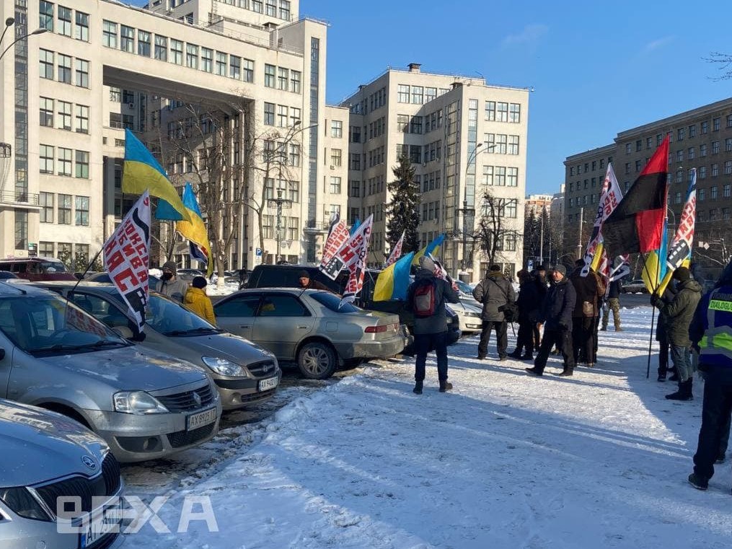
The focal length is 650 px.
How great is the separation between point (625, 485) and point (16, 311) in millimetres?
5591

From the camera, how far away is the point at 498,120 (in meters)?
70.9

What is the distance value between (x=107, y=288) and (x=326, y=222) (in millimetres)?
63738

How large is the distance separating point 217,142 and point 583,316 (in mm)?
47338

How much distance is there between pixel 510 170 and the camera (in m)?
71.4

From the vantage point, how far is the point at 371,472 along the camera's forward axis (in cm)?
575

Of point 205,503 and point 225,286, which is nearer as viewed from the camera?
point 205,503

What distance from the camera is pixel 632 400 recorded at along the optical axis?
9.32 meters

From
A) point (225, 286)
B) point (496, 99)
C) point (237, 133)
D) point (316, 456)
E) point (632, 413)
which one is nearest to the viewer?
point (316, 456)

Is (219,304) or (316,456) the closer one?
(316,456)

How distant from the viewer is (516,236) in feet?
232

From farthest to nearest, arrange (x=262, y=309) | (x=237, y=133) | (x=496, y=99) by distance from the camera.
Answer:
(x=496, y=99) → (x=237, y=133) → (x=262, y=309)

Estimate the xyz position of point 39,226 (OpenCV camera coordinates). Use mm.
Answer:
(-26070, -3799, 51561)

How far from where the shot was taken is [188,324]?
8405 millimetres

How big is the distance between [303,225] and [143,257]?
2393 inches

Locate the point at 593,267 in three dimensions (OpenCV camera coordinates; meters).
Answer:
(4.34, -0.14, 12.53)

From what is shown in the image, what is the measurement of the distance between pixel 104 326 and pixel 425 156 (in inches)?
2903

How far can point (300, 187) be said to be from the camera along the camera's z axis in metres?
66.7

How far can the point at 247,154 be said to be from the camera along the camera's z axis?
4392 cm

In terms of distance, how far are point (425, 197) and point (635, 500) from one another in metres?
74.3

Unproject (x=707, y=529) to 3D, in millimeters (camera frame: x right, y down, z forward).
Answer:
(2386, 1786, 4607)

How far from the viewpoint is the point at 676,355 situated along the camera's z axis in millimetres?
9506

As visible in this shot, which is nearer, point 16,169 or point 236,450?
point 236,450
